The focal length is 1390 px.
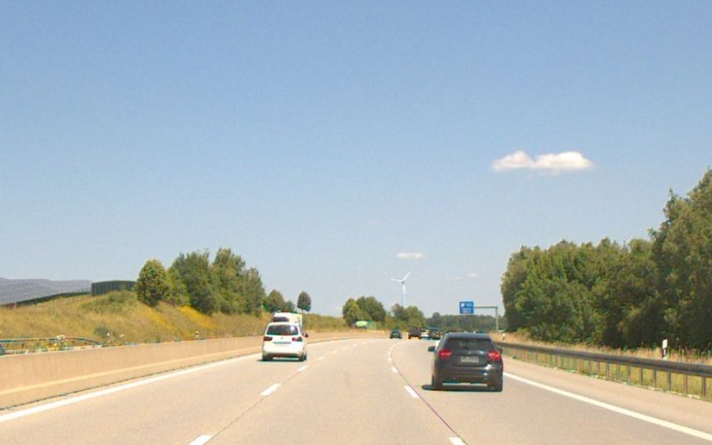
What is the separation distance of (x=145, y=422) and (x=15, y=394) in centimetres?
511

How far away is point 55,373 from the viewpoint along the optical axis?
29519 millimetres

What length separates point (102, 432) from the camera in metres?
19.5

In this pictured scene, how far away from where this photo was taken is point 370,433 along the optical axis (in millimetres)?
19925

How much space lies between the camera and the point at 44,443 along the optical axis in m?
17.7

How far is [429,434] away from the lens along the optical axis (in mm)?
19945

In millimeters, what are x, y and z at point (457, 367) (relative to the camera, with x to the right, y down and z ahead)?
(2462, 3360, 33637)

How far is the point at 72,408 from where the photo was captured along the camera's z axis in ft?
82.2

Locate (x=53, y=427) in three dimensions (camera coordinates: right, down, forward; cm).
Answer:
(-443, 286, 2035)

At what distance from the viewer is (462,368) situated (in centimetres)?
3345

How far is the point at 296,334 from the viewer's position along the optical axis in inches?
2339

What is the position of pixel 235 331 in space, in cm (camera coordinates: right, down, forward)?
(-667, 576, 7688)

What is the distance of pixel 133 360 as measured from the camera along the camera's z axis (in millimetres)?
39741
